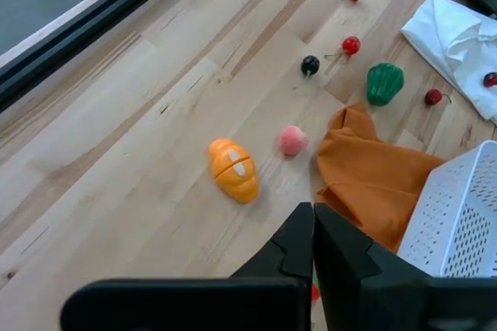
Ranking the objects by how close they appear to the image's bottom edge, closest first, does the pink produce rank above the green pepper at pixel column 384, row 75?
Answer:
yes
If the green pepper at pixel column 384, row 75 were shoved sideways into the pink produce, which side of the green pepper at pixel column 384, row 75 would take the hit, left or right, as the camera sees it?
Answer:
left
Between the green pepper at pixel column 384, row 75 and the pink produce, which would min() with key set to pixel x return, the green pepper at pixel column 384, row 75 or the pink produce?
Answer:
the pink produce
